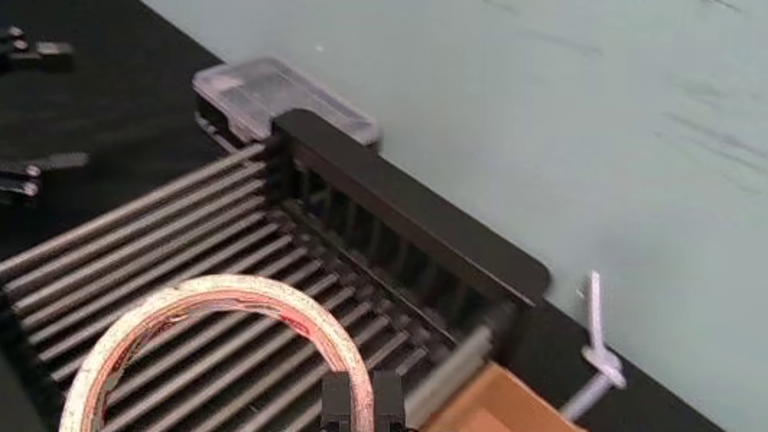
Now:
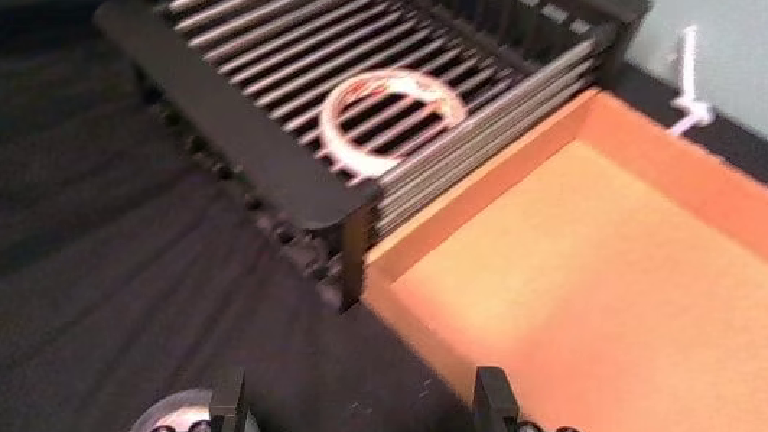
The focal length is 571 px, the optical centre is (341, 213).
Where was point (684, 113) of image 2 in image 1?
[597, 370]
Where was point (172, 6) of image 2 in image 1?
[0, 270]
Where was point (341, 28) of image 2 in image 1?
[223, 256]
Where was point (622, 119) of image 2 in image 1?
[529, 401]
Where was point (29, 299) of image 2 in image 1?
out of view
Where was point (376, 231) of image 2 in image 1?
out of view
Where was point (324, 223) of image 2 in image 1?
out of view
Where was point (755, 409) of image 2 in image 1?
out of view
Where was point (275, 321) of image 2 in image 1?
out of view
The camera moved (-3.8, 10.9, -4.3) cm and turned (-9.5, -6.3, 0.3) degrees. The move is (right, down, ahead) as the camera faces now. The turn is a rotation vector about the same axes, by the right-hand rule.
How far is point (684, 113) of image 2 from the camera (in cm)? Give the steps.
In image 1: (597, 370)
Lens distortion: small
Without the rotation = (597, 370) rotated by (9.5, 6.3, -0.3) degrees = (668, 276)
Disparity in y = 276 - 113 = 163 px
Pixels from centre = 276 - 213 = 63 px
Depth = (focal length * move down - pixels from centre * move ahead) / disparity = (571 * 10.9 - 63 * (-4.3)) / 163 = (6223.9 - (-270.9)) / 163 = 6494.8 / 163 = 39.8 cm
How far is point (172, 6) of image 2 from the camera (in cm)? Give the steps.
In image 1: (0, 270)
Lens distortion: small
Without the rotation = (0, 270) rotated by (9.5, 6.3, -0.3) degrees = (81, 176)
Disparity in y = 176 - 6 = 170 px
Pixels from centre = 176 - 213 = -37 px
Depth = (focal length * move down - pixels from centre * move ahead) / disparity = (571 * 10.9 - (-37) * (-4.3)) / 170 = (6223.9 - 159.1) / 170 = 6064.8 / 170 = 35.7 cm
